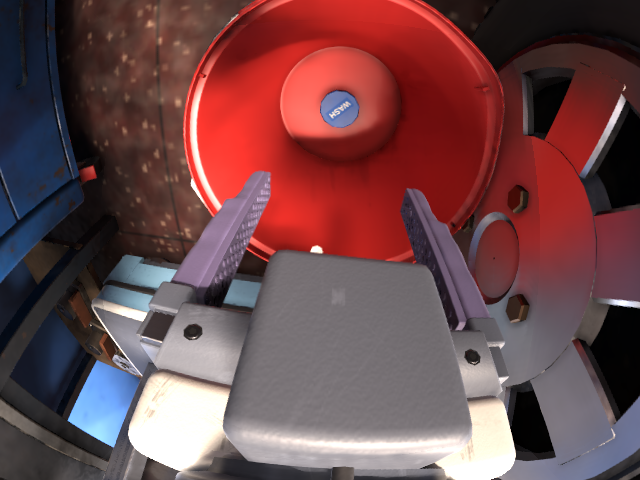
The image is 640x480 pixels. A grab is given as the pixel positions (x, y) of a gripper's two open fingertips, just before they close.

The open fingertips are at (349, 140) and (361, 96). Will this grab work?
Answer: No

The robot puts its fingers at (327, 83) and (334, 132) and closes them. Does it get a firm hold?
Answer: Yes

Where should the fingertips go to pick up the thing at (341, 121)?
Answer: [[317, 108], [362, 113]]

